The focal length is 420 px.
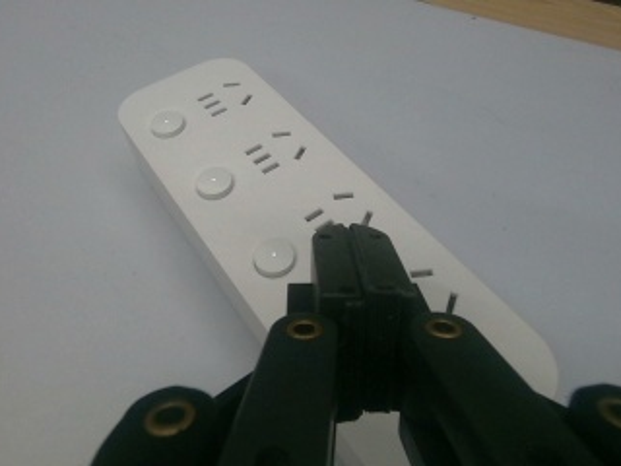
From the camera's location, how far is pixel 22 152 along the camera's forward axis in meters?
0.221

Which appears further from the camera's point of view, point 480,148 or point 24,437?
point 480,148

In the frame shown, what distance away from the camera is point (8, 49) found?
274mm

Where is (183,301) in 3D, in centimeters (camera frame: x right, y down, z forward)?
(-5.3, 2.9, 17.4)

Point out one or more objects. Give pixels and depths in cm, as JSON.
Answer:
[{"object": "power strip", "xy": [278, 185], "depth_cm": 16.8}]

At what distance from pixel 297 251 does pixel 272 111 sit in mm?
74

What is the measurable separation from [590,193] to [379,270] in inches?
7.04

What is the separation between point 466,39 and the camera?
281 millimetres

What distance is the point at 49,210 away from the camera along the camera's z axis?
0.199m

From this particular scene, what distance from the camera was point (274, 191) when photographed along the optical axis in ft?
0.547

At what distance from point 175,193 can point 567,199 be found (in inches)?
7.19

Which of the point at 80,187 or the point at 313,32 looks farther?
the point at 313,32

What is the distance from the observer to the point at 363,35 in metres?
0.282

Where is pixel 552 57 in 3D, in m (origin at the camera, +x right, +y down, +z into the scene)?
(0.154, -0.112, 0.270)

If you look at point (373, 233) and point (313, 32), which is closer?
point (373, 233)

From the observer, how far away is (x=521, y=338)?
13.4 centimetres

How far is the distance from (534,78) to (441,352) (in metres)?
0.253

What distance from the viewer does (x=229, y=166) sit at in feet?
0.570
